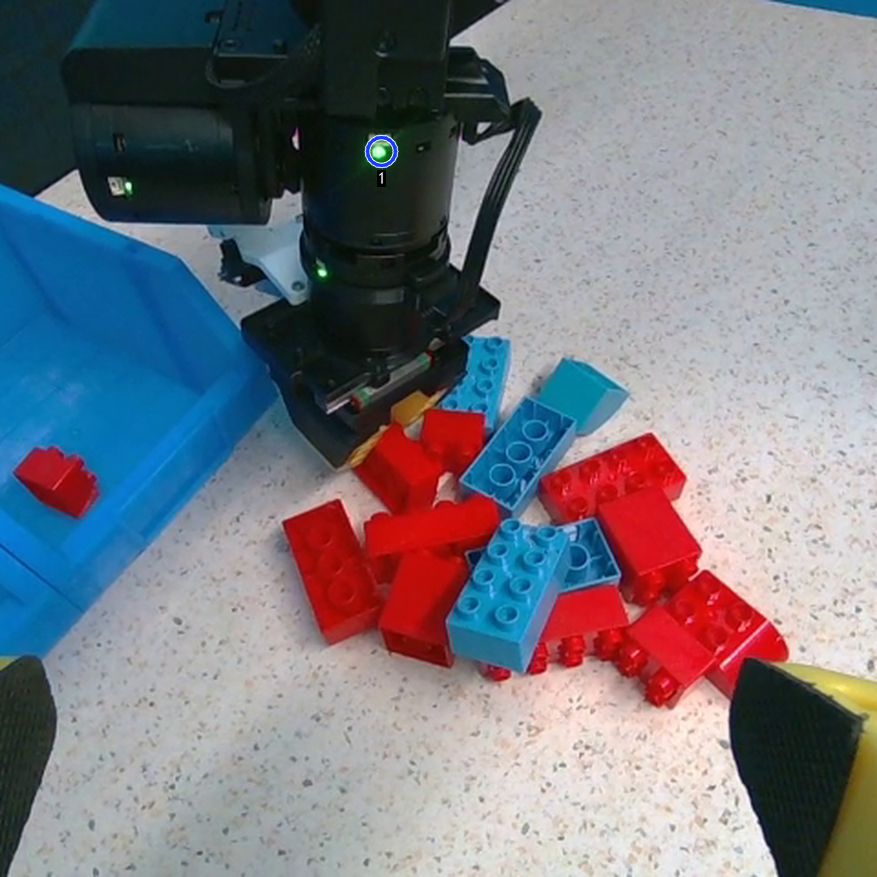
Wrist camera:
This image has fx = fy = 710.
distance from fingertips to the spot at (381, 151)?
7.3 inches

